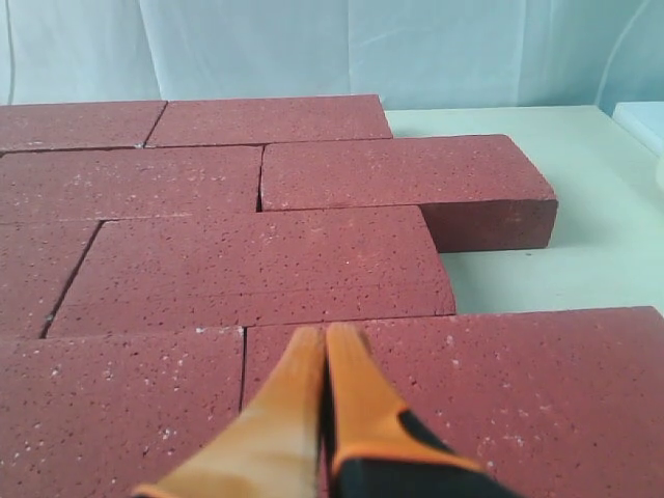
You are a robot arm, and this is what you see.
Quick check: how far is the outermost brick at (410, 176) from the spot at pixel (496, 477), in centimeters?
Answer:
Roughly 25.6 centimeters
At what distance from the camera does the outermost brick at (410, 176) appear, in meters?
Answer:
Roughly 0.427 meters
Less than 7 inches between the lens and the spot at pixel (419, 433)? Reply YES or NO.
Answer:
YES
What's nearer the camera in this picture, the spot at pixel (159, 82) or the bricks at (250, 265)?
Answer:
The bricks at (250, 265)
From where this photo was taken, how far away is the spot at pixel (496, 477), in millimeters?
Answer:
Roughly 219 millimeters
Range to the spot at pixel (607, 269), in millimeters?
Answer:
Roughly 405 millimeters
